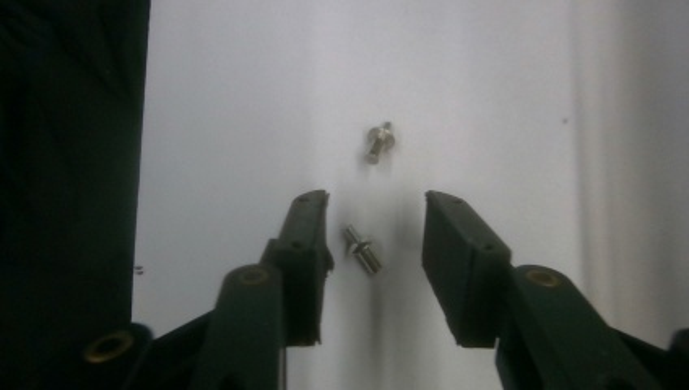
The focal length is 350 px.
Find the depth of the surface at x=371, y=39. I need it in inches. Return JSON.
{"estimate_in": 4.8}
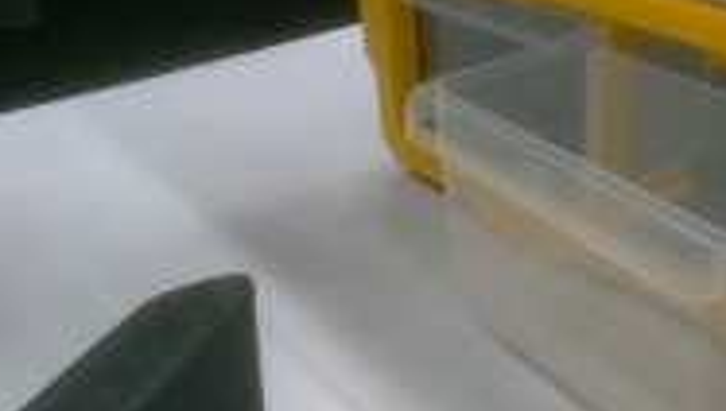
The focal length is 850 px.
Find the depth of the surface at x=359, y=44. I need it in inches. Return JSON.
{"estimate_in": 23.5}
